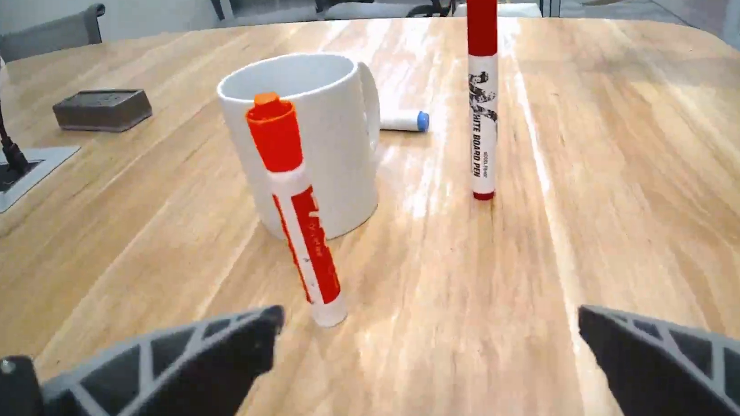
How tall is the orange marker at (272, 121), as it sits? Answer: 11.4 cm
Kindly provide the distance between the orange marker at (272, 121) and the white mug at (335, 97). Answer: 8.5 cm
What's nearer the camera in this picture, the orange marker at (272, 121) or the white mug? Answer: the orange marker
